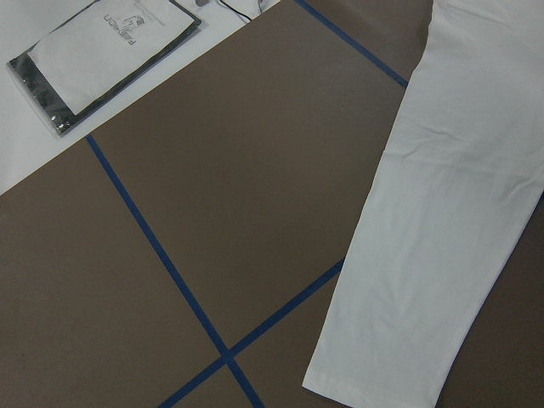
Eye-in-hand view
Prompt: Does pixel x=347, y=172 appear closer to the camera than pixel x=369, y=335 in this picture? Write 1 for yes and 0 for no.
Response: 0

Prompt: So how far away from us is pixel x=501, y=381 in this picture? Round it.
Response: The depth is 39 cm.

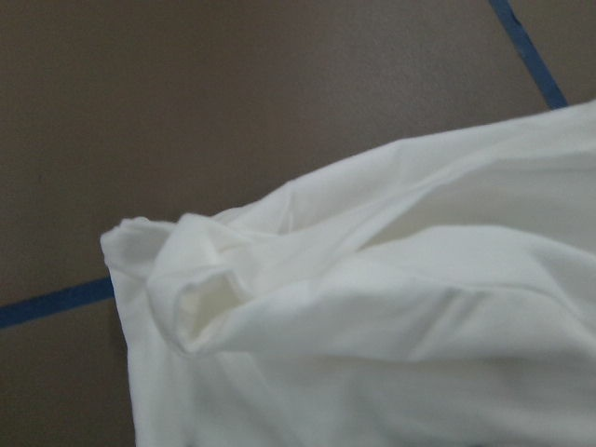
Prompt: So how far away from us is pixel x=522, y=60 in this picture? Round it.
Response: The depth is 23 cm.

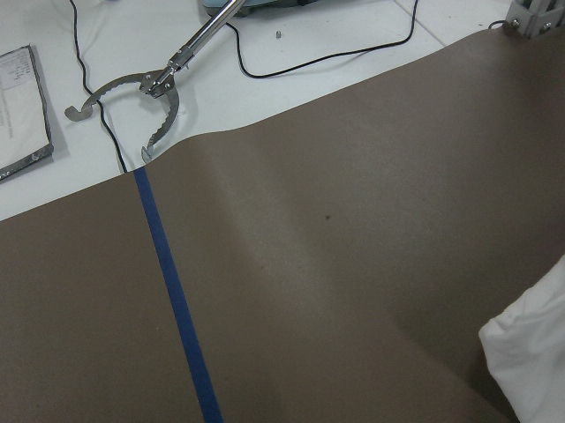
Prompt: So how far away from us is pixel x=164, y=299 in this picture? Round it.
Response: The depth is 28 cm.

